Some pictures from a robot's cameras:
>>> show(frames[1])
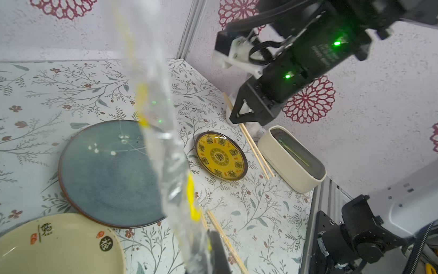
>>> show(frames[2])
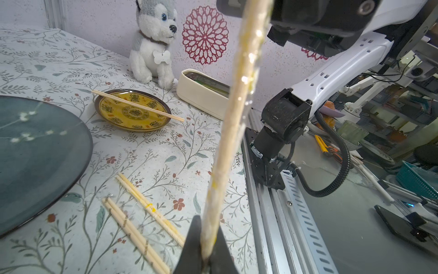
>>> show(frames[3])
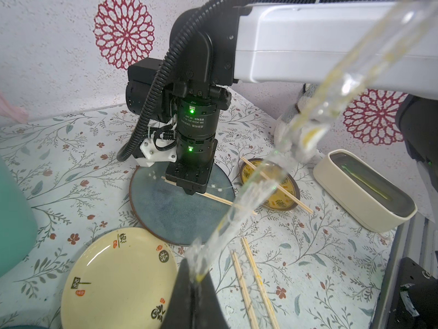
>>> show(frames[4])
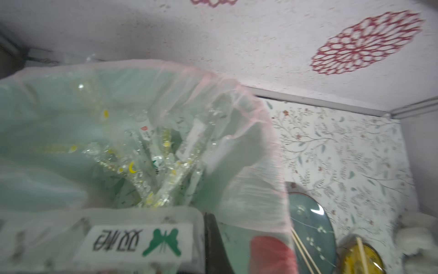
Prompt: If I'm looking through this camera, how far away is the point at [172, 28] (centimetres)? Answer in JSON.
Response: {"estimate_cm": 29.0}

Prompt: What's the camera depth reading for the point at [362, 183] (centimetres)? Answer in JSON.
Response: {"estimate_cm": 46.8}

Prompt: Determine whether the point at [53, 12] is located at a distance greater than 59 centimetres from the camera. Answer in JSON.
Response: {"estimate": false}

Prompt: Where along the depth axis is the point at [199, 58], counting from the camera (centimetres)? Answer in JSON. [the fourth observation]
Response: {"estimate_cm": 36.0}

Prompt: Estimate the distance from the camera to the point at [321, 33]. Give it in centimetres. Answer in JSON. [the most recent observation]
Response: {"estimate_cm": 29.6}

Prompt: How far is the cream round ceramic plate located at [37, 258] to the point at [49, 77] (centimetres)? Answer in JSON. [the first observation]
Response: {"estimate_cm": 34.8}

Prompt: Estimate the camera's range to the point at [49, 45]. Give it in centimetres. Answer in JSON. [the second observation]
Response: {"estimate_cm": 45.4}

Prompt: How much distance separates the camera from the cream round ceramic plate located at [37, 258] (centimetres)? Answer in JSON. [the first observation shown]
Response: {"estimate_cm": 19.2}

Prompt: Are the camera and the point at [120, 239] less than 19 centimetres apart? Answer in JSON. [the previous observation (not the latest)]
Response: {"estimate": false}

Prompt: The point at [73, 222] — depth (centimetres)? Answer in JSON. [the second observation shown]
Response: {"estimate_cm": 16.0}

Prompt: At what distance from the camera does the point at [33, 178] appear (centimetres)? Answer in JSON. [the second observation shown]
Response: {"estimate_cm": 16.7}

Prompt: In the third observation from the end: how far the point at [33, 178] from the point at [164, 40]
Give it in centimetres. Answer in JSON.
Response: {"estimate_cm": 39.6}

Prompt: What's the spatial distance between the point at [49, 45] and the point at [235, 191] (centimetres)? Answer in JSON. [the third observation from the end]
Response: {"estimate_cm": 64.8}

